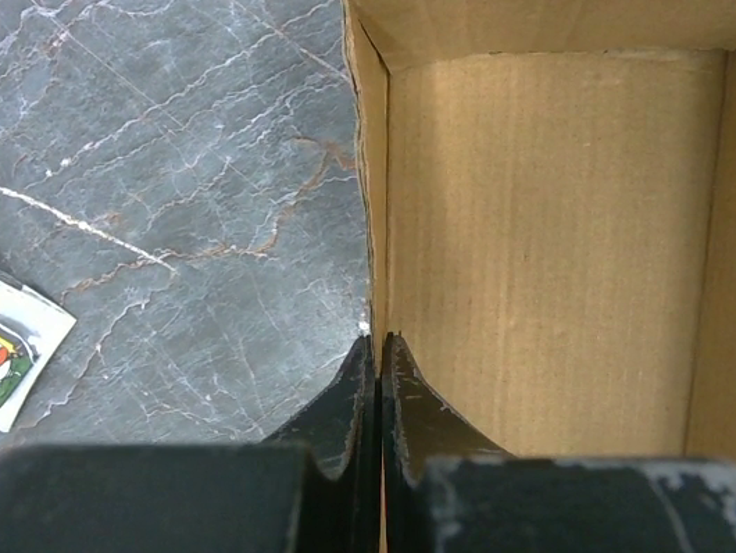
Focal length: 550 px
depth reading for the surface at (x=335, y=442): 7.9 centimeters
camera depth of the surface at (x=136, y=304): 17.6 centimeters
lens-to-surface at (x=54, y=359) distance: 18.6 centimeters
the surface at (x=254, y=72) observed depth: 15.9 centimeters
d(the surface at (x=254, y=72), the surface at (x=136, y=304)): 8.1 centimeters
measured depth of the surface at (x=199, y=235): 16.9 centimeters
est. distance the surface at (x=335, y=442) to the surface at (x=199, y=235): 10.8 centimeters
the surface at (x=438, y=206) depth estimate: 15.2 centimeters
